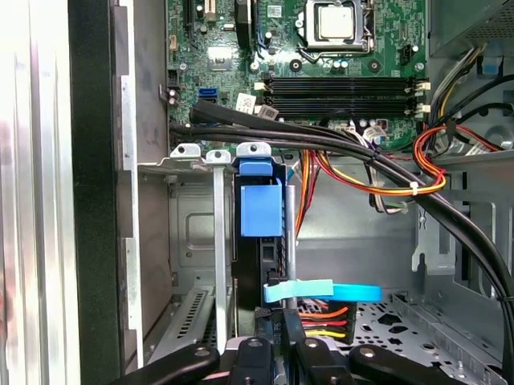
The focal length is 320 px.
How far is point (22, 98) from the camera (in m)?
0.309
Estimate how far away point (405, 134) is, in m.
0.303
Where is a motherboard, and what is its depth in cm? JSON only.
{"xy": [303, 60], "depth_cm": 29.7}
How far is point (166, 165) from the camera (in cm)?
17.5
